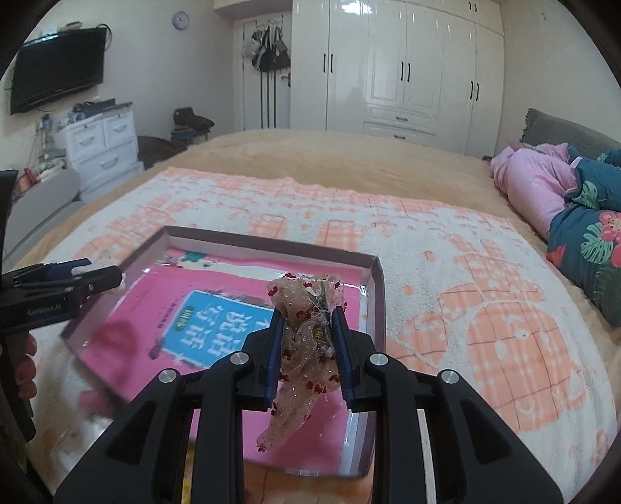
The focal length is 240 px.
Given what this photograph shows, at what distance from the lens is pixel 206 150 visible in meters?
0.906

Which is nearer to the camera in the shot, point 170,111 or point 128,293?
point 128,293

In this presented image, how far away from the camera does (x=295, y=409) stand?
4.17 inches

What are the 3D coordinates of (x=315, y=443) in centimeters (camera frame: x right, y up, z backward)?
(0.5, -13.9, -13.5)

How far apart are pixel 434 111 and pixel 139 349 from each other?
277.6cm

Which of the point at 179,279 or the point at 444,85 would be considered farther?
the point at 444,85

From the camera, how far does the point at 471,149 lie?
1991 millimetres

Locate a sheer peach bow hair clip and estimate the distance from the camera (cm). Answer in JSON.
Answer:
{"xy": [306, 341], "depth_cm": 11.6}

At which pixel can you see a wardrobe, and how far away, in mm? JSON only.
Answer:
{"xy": [408, 65], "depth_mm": 1686}

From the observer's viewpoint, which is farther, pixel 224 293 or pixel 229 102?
pixel 229 102

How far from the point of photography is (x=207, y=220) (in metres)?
0.387

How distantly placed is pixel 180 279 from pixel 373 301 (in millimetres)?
229

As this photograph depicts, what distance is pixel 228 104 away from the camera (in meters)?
2.629

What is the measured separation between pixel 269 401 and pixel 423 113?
2712mm

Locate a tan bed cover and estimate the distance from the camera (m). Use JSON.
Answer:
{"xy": [349, 154], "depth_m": 0.834}

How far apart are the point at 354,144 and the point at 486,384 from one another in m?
1.115

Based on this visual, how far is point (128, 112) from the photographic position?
1.011m

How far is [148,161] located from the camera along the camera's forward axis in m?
1.304

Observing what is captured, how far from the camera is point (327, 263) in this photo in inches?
11.04

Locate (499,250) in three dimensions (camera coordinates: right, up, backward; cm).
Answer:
(36.3, 0.8, -34.4)
